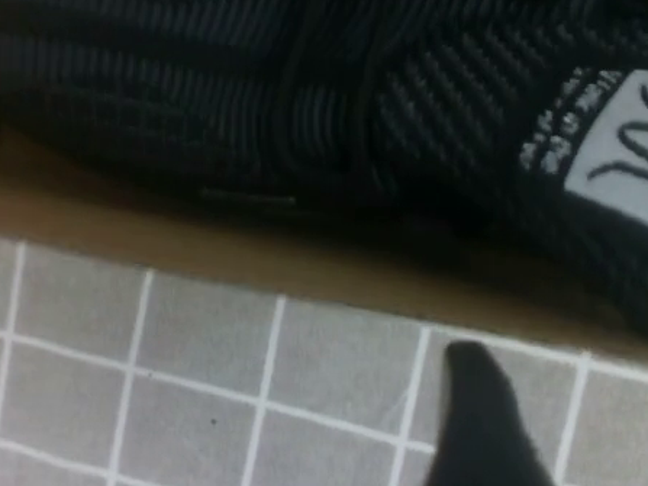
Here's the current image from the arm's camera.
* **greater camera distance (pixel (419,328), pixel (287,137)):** pixel (419,328)
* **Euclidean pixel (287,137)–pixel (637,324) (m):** 0.08
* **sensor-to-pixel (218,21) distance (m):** 0.20
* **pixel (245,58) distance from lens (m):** 0.19
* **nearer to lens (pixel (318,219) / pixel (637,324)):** pixel (637,324)
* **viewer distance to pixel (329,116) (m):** 0.18
